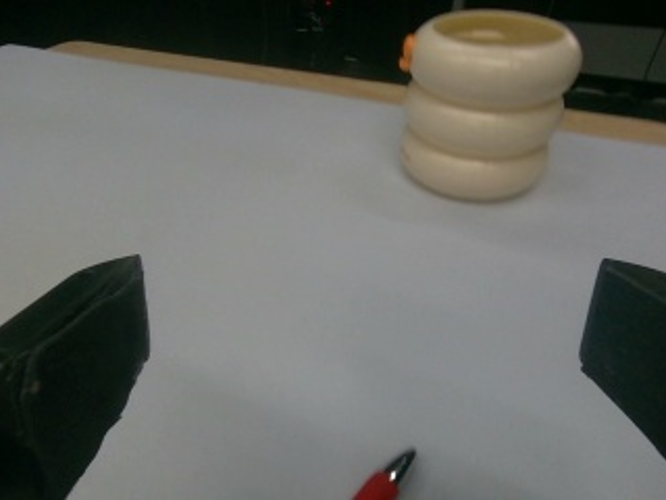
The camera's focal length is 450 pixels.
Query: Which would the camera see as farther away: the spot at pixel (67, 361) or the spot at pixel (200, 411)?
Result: The spot at pixel (200, 411)
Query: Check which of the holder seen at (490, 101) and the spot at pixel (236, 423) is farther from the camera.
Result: The holder seen at (490, 101)
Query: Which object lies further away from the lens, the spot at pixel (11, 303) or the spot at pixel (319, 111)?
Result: The spot at pixel (319, 111)
